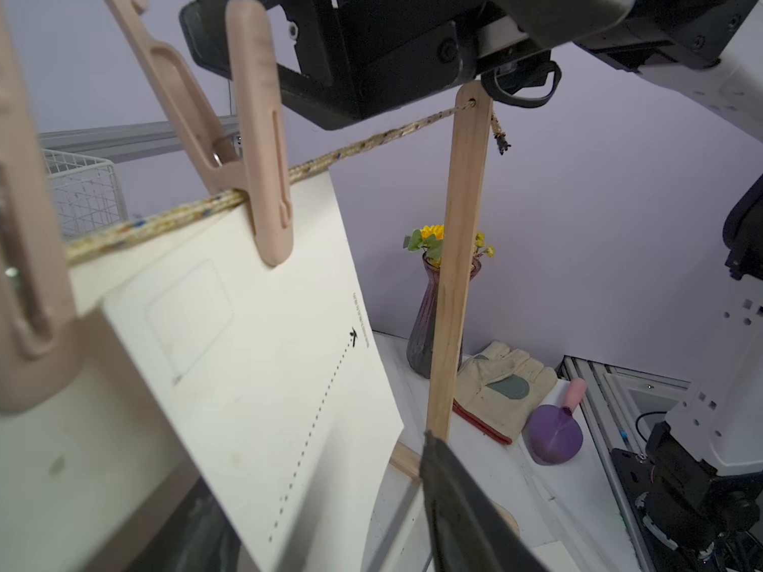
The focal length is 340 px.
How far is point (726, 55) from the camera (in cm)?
18.7
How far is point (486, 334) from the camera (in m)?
0.75
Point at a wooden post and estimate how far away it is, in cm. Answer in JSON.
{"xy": [470, 129], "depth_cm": 28.4}
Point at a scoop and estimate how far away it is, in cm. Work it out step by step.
Pixel: (554, 434)
Edges: (528, 419), (577, 422)
Span in pixels = √((577 - 528)² + (422 - 419)²) = 49 px
True span ≈ 7.3 cm
Depth = focal length · true span / span in pixels = 340 · 7.3 / 49 = 50.7 cm
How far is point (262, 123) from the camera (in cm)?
8.1
